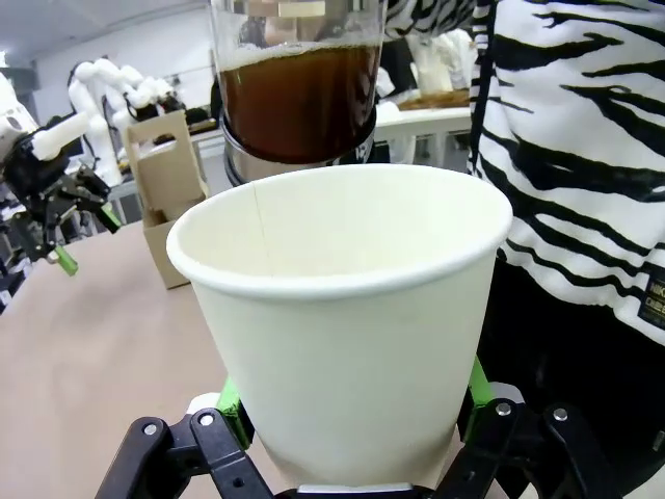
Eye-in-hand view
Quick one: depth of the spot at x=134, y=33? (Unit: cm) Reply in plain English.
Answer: From the viewpoint of this photo, the spot at x=134, y=33 is 467.2cm away.
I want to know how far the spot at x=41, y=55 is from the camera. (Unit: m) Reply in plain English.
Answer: The z-distance from the camera to the spot at x=41, y=55 is 4.115m.
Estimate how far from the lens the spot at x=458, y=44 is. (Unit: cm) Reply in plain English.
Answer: Along the camera's viewing axis, the spot at x=458, y=44 is 308.3cm out.
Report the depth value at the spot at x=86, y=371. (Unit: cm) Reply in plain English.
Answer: Looking through the camera, the spot at x=86, y=371 is about 35.4cm away.
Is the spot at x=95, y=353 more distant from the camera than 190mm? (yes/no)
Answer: Yes.
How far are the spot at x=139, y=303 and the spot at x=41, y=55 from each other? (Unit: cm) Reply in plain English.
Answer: The distance from the spot at x=139, y=303 to the spot at x=41, y=55 is 665.9cm.
